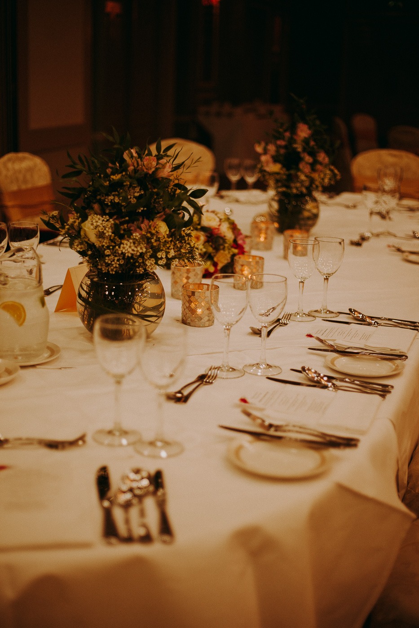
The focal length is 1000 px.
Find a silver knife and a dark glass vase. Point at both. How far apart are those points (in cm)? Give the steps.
Silver knife: pixel (291, 438), depth ≈ 153.3 cm
Dark glass vase: pixel (121, 298), depth ≈ 188.9 cm
Gap in the image plane ≈ 36.6 cm
Depth gap = 188.9 - 153.3 = 35.6 cm
Total distance = √(gap in the image plane² + depth gap²) = √(36.6² + 35.6²) = 51.1 cm
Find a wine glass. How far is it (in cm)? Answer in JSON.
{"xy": [162, 378], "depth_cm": 148.4}
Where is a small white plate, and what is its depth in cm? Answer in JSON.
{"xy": [277, 458], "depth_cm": 148.9}
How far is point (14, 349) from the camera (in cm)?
179.9
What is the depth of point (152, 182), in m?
1.838
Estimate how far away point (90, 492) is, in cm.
139.5
